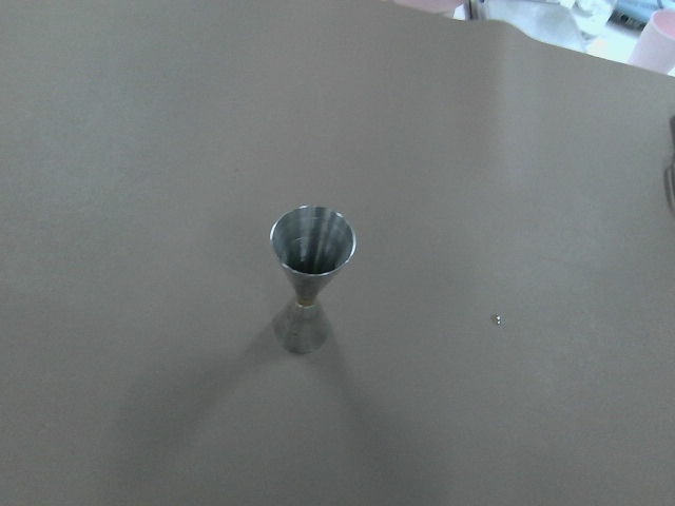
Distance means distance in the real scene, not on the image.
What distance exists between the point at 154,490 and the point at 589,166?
18.64 inches

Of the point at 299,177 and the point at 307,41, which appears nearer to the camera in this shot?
the point at 299,177

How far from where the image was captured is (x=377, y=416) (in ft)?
1.108

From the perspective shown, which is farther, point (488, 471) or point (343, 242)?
point (488, 471)

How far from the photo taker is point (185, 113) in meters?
0.472

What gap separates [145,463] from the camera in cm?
30.7

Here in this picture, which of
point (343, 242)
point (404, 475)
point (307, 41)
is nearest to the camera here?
point (343, 242)

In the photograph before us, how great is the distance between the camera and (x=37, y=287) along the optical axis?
0.362 metres

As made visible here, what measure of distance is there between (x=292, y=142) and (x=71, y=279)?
0.224 metres

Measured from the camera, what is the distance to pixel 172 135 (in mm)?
456

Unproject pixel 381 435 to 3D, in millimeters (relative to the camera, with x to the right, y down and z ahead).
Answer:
(29, 122, 331)

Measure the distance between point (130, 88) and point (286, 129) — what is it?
0.527 ft

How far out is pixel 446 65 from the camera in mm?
553

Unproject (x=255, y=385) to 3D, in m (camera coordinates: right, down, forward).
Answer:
(-0.057, 0.090, 0.340)

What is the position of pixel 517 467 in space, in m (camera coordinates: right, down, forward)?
(0.121, 0.143, 0.329)

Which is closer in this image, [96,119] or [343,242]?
[343,242]

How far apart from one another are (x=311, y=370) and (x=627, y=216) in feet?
1.092

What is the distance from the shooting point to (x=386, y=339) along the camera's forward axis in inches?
14.53

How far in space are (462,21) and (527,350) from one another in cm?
42.2

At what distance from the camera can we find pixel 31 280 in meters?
0.364

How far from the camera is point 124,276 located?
374mm

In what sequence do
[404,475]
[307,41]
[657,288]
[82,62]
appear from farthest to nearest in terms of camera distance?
[307,41]
[82,62]
[657,288]
[404,475]

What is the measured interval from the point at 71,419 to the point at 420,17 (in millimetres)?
558
